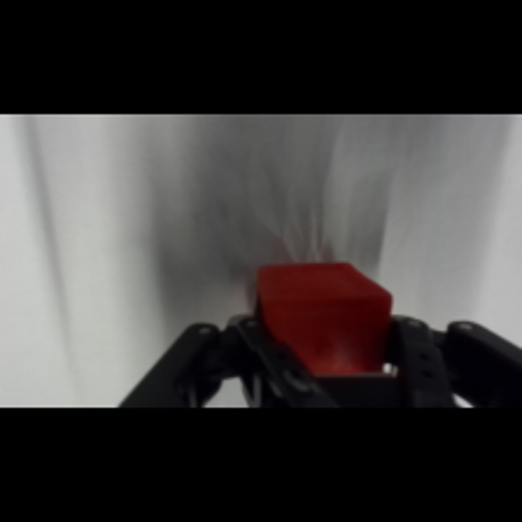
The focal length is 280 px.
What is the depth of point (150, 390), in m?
0.081
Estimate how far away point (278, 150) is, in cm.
16.7
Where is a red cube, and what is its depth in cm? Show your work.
Pixel: (320, 313)
Endpoints: (259, 318), (390, 318)
Apparent size = 390 - 259 = 131 px
Physical size ~ 5.5 cm
Depth = focal length * physical size / apparent size = 280 * 5.5 / 131 = 11.8 cm
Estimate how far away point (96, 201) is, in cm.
16.5
